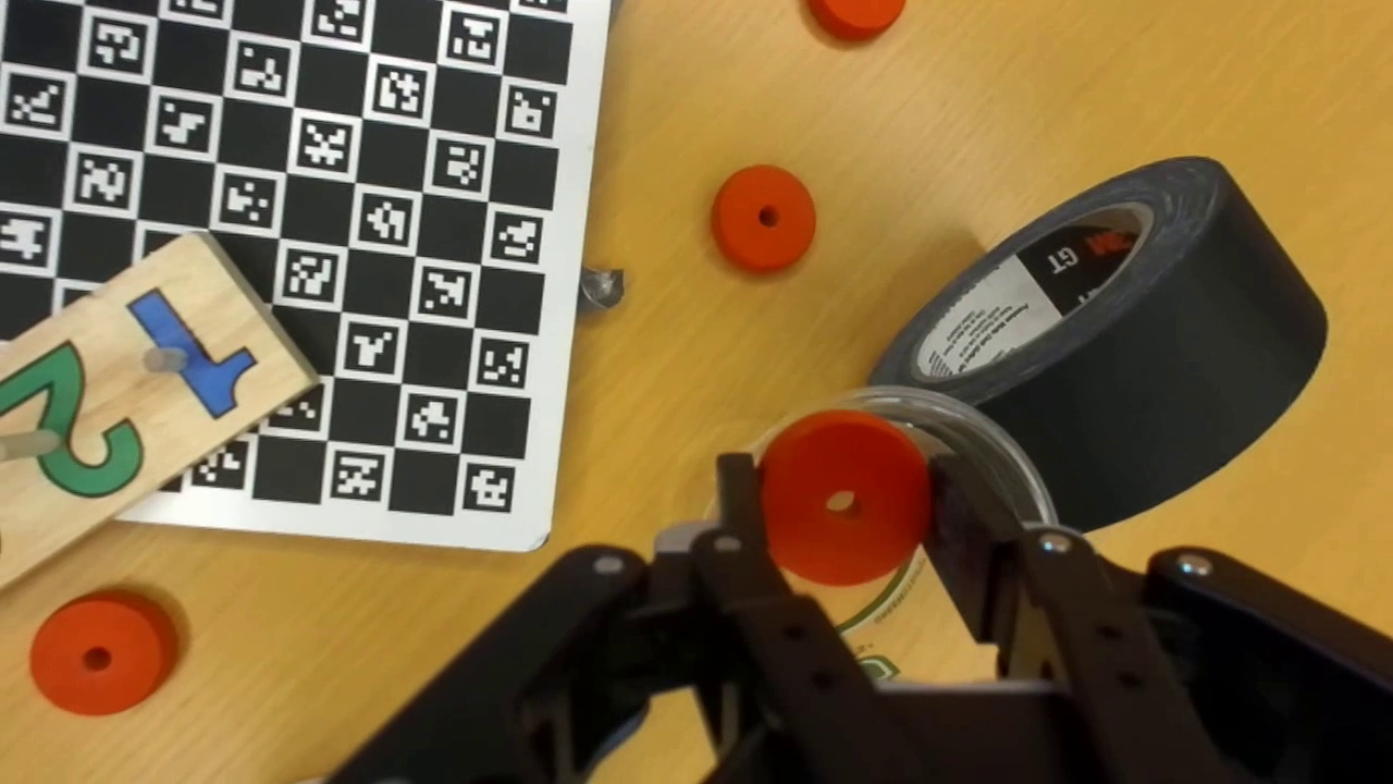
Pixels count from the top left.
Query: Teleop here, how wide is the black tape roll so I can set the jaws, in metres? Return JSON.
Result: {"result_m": 0.085}
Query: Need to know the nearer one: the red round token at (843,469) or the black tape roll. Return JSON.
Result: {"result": "red round token"}
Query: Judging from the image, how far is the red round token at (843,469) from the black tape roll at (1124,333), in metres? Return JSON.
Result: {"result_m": 0.082}
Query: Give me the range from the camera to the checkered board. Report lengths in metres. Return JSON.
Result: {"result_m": 0.245}
